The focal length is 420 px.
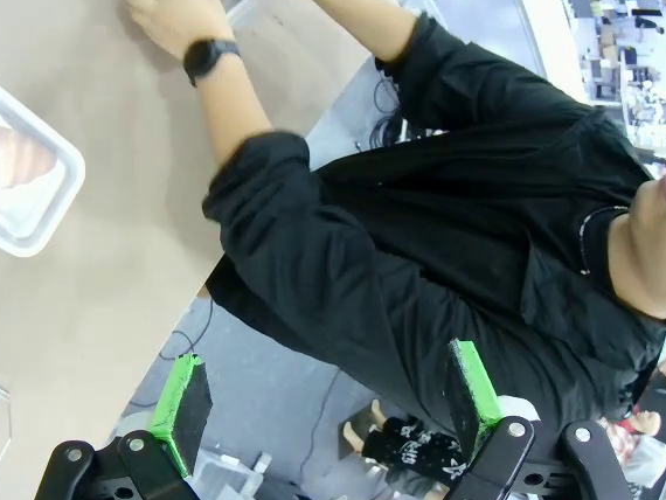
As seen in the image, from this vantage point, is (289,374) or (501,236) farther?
(289,374)

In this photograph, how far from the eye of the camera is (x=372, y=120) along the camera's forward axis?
206.0 cm

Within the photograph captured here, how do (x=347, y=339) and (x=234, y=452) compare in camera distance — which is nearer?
(x=347, y=339)

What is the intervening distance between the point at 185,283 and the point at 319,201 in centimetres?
25.3

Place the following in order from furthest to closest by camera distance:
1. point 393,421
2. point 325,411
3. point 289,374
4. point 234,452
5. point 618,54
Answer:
point 618,54 → point 393,421 → point 325,411 → point 289,374 → point 234,452

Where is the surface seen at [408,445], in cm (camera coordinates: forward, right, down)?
(208.7, 40.7, 103.7)

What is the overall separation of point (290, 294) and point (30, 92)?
38.6 cm

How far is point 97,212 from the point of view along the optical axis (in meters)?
0.471

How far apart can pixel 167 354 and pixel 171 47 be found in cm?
127.3

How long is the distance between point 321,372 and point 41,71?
1.880 meters

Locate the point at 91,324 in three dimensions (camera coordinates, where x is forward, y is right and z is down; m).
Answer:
(0.479, -0.307, 0.094)

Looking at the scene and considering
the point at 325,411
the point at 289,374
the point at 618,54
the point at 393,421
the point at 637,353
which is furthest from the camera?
the point at 618,54

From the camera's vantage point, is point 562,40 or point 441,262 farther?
point 562,40

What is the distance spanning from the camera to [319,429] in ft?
6.903

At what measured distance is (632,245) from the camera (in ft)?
1.134

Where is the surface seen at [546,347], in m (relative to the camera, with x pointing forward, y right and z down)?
(0.382, 0.213, 0.096)

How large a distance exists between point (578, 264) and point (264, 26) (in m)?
0.553

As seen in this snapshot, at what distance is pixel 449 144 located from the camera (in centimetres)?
51.1

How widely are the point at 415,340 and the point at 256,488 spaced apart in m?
1.686

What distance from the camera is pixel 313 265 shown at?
41.2 cm

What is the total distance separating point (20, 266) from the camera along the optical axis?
0.407m

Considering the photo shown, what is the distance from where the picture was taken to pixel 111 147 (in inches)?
18.56

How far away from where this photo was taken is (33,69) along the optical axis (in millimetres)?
380
